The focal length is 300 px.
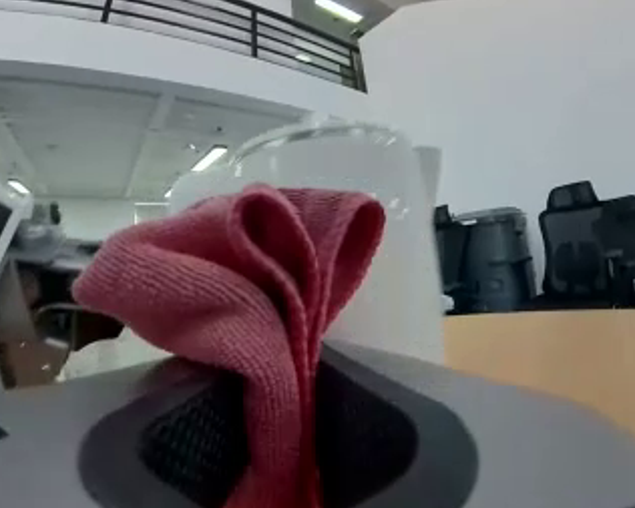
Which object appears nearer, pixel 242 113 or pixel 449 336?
pixel 449 336

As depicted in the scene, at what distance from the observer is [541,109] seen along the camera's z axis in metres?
2.14

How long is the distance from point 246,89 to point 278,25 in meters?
1.27

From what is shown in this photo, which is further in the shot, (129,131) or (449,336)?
(129,131)

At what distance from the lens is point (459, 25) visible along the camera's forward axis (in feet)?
8.13

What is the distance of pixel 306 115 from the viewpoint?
119.51 inches

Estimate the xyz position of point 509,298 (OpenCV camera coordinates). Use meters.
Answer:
(1.288, 0.335, 1.941)

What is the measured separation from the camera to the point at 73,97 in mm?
2171

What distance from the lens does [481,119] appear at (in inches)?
100.97

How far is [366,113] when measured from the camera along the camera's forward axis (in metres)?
3.48

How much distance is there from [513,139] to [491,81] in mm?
613

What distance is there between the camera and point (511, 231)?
6.422 ft

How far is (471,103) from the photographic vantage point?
102.61 inches

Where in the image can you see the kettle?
(388,243)

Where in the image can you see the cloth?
[252, 306]

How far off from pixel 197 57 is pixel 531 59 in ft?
9.94

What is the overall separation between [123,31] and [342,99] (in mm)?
2417

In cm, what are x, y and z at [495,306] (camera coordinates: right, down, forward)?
(121.9, 39.1, 200.9)

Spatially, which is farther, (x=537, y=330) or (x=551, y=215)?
(x=551, y=215)
